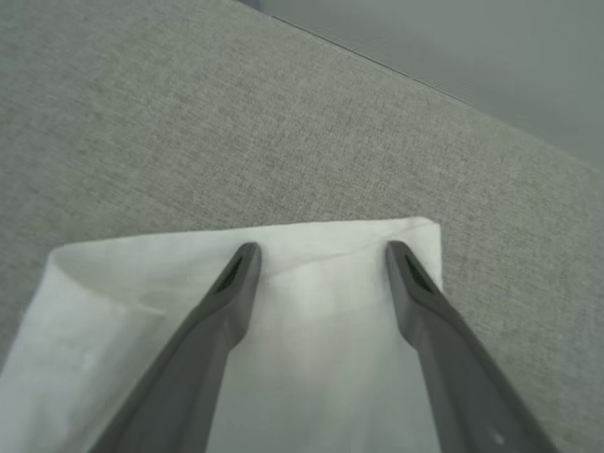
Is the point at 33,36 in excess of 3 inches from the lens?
yes
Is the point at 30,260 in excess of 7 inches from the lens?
no
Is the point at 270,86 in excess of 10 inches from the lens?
no
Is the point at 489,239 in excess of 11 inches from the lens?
no
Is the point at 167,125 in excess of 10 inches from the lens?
no
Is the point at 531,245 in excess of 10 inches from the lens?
no
